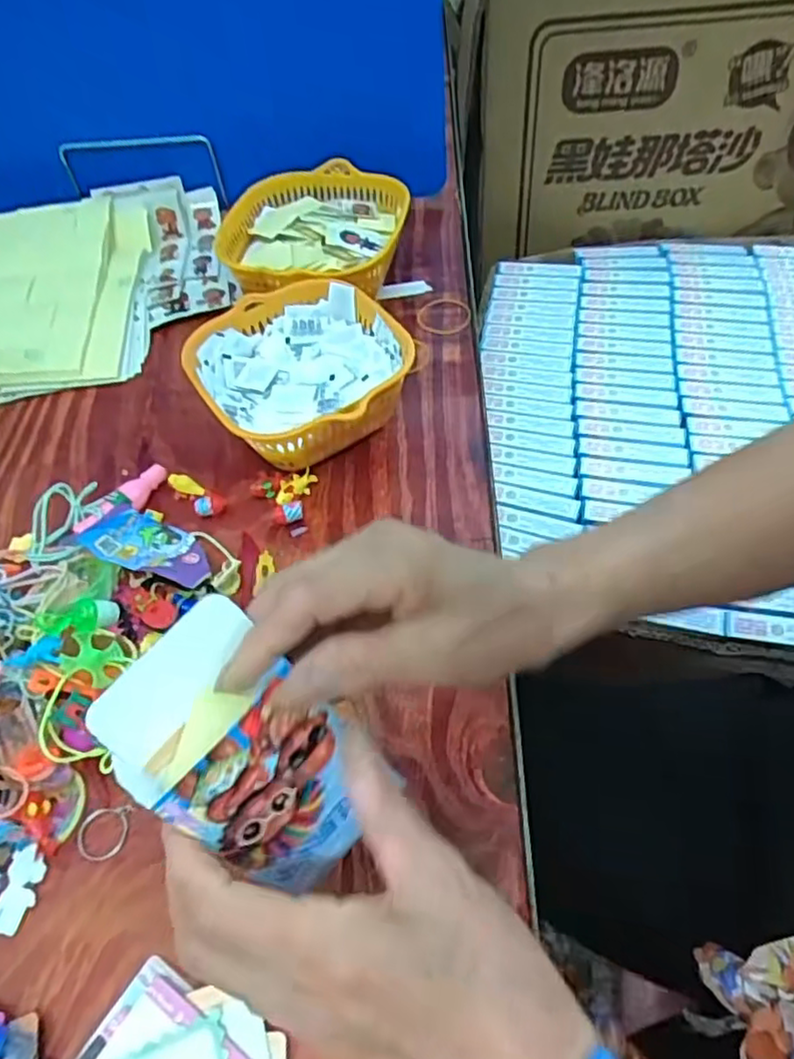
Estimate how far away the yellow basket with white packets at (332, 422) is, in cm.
46.9
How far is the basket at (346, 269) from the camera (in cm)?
56.0
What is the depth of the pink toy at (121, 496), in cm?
44.6
